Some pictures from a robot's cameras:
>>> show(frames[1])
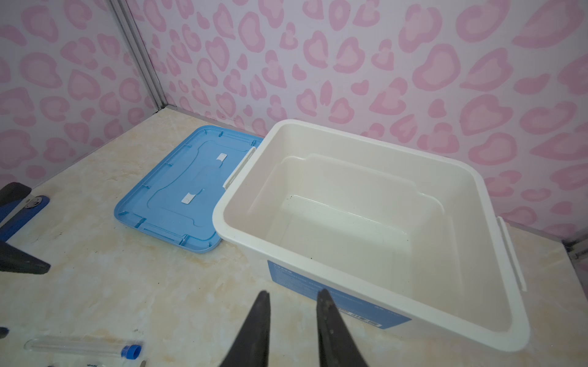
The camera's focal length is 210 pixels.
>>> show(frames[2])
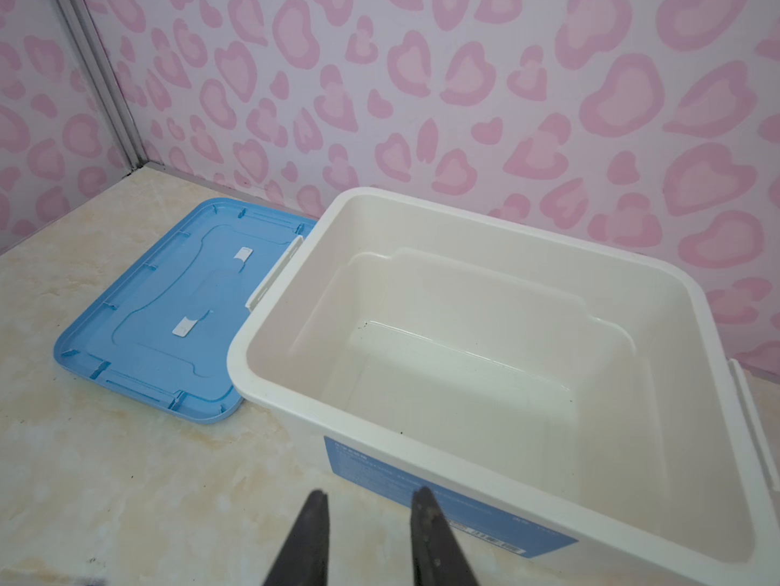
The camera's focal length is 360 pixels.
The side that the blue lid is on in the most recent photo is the left.
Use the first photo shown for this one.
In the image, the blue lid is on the left.
